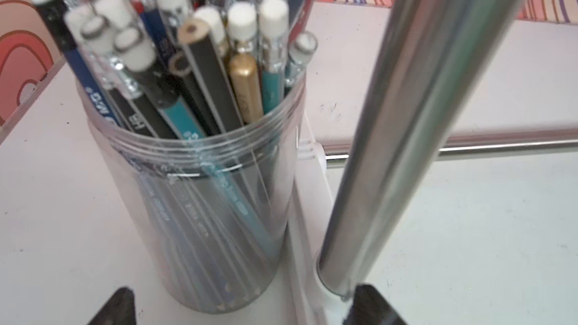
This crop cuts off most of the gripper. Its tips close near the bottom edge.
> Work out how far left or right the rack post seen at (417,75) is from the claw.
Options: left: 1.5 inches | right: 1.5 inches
right: 1.5 inches
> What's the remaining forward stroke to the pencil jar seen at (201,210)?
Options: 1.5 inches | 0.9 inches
1.5 inches
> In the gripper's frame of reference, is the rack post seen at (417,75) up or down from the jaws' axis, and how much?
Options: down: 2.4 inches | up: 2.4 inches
up: 2.4 inches
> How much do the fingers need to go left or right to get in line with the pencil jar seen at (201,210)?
Left: 0.6 inches.
